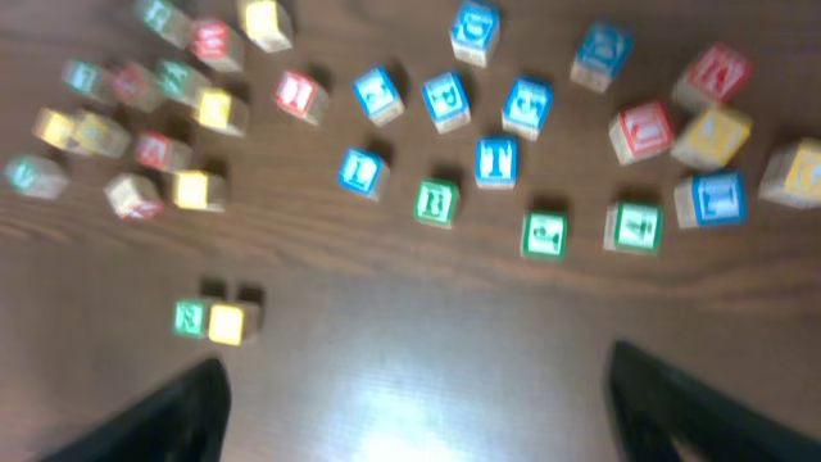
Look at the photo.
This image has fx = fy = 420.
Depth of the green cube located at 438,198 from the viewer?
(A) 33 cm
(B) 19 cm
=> (A)
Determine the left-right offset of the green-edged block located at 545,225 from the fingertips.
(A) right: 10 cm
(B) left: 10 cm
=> (A)
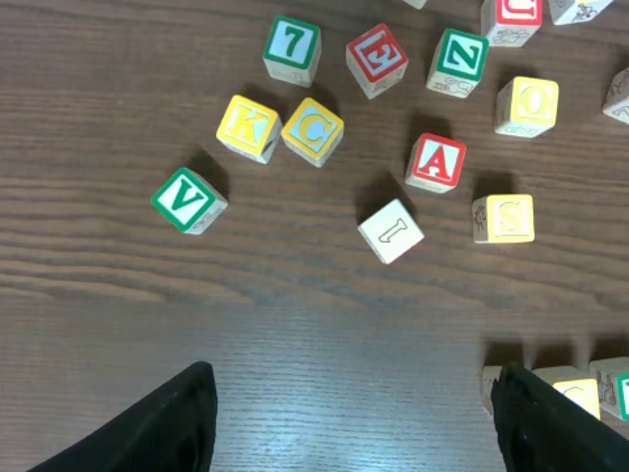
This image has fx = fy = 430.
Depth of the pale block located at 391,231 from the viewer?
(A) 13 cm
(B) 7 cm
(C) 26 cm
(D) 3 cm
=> (C)
